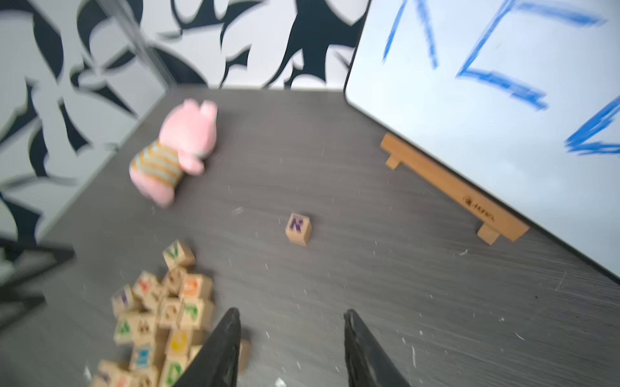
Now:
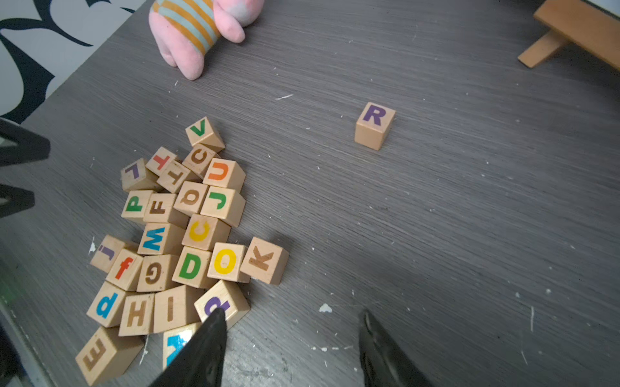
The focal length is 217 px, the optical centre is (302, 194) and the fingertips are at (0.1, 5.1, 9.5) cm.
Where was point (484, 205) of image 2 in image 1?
[376, 275]
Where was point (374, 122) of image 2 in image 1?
[296, 229]
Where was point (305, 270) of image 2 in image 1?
[263, 354]
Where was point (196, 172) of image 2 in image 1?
[172, 289]
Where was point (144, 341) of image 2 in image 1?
out of view
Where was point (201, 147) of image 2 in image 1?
[175, 267]
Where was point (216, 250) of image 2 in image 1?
[192, 353]
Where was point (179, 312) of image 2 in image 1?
out of view
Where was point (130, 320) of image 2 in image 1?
out of view
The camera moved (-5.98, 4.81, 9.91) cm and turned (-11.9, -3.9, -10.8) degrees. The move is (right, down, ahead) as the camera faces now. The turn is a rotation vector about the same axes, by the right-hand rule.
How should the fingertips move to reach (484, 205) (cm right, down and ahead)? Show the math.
Same point in image 1: (376, 275)
Lens distortion: small
Corrected for the turn = (376, 275) rotated by (11.9, 3.9, 10.8) degrees = (376, 241)
Parallax in x = 376 - 484 = -108 px
Pixels from centre = 376 - 302 = 74 px
Depth = (focal length * move right - pixels from centre * move ahead) / parallax = (217 * (-5.98) - 74 * 9.91) / (-108) = (-1297.66 - 733.34) / (-108) = -2031 / (-108) = 18.8 cm
Right of the camera = (x - centre x) * depth / focal length = (484 - 302) * 18.8 / 217 = 15.8 cm
Down from the camera = (y - centre y) * depth / focal length = (205 - 194) * 18.8 / 217 = 1.0 cm
Offset = (right, down, depth) - fingertips = (15.8, 1.0, 18.8) - (0.1, 5.1, 9.5) = (15.7, -4.1, 9.3) cm
Between the fingers? no
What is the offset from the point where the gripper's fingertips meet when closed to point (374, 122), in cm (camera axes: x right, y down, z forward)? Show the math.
Same point in image 1: (296, 229)
Lens distortion: small
Corrected for the turn = (296, 229) rotated by (11.9, 3.9, 10.8) degrees = (309, 184)
Parallax in x = 309 - 374 = -65 px
Pixels from centre = 309 - 302 = 7 px
Depth = (focal length * move right - pixels from centre * move ahead) / parallax = (217 * (-5.98) - 7 * 9.91) / (-65) = (-1297.66 - 69.37) / (-65) = -1367.03 / (-65) = 21.0 cm
Right of the camera ~ 7.1 cm
Down from the camera ~ -6.5 cm
Offset = (right, down, depth) - fingertips = (7.1, -6.5, 21.0) - (0.1, 5.1, 9.5) = (7.0, -11.6, 11.5) cm
Between the fingers? no
